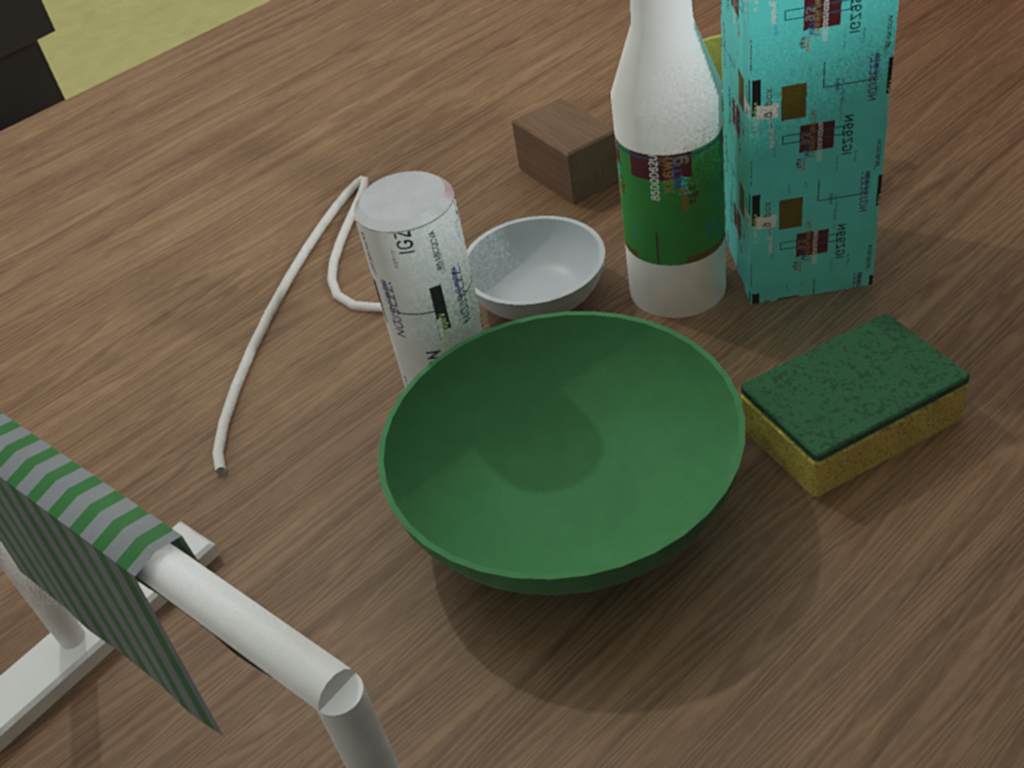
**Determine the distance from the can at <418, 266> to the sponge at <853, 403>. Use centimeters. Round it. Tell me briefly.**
Somewhere around 23cm.

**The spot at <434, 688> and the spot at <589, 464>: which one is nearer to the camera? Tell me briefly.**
The spot at <434, 688>, by the look of it.

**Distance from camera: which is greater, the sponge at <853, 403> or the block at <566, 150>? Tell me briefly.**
The block is deeper.

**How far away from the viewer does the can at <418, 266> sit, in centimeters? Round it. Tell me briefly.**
I'd say 56cm.

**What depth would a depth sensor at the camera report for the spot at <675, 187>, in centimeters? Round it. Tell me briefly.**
Estimated at 60cm.

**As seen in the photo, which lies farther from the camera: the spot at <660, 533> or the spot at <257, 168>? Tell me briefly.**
I'd go with the spot at <257, 168>.

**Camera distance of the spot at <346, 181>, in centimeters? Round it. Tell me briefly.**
84cm.

